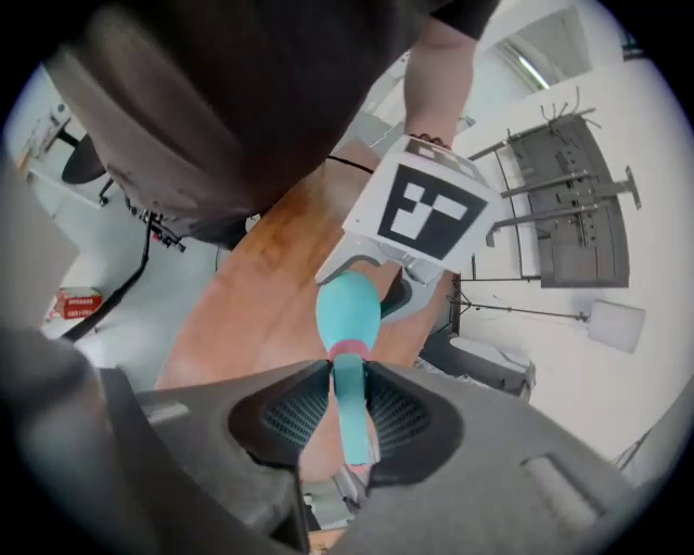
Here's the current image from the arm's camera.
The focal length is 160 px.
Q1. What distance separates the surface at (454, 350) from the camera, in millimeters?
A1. 1185 mm

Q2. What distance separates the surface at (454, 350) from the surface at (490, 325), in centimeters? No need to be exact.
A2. 42 cm

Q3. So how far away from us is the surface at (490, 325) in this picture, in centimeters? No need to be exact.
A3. 117 cm

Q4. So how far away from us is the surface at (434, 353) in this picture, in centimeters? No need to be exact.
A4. 120 cm

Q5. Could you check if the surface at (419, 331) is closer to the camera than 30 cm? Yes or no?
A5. no

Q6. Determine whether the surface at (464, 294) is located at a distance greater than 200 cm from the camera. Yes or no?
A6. no

